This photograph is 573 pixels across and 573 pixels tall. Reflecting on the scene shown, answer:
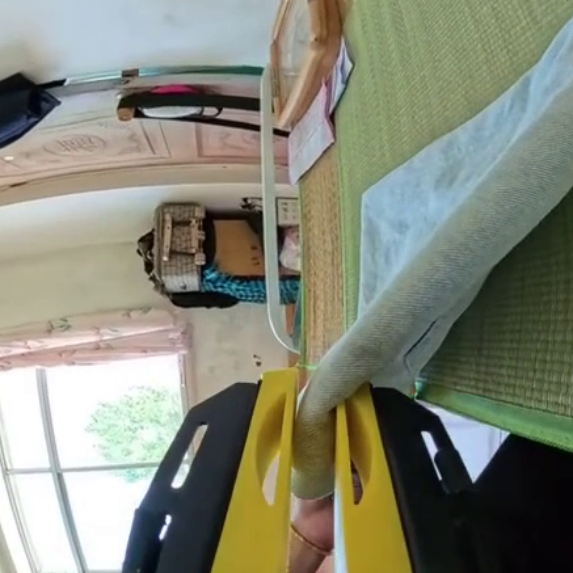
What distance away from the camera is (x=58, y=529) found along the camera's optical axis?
235.9 centimetres

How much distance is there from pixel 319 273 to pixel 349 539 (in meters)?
0.662

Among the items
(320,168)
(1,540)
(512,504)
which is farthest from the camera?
(1,540)

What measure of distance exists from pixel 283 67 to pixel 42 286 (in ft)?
8.077

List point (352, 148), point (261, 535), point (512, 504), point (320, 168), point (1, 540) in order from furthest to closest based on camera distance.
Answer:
point (1, 540) → point (320, 168) → point (352, 148) → point (512, 504) → point (261, 535)

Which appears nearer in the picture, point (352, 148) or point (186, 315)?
point (352, 148)

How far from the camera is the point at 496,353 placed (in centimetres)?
23.6

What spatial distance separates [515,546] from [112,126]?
1569 mm

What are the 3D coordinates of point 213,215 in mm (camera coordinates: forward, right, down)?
(2159, -427, -423)

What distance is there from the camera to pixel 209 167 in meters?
1.824

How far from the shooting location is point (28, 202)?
5.515 ft

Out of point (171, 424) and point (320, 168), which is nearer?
point (320, 168)

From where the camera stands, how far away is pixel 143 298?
8.285 ft

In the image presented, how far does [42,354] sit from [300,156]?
2490mm

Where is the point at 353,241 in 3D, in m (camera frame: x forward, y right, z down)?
(0.549, 0.098, -0.068)

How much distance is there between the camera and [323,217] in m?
0.698

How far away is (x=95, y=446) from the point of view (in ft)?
8.162

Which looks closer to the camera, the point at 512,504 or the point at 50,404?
the point at 512,504

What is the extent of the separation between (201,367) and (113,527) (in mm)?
1617

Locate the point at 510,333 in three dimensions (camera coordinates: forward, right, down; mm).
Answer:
(225, 156, 26)

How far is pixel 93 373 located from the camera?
252.6 cm

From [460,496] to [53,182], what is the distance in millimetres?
2127

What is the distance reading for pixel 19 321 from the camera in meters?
2.374
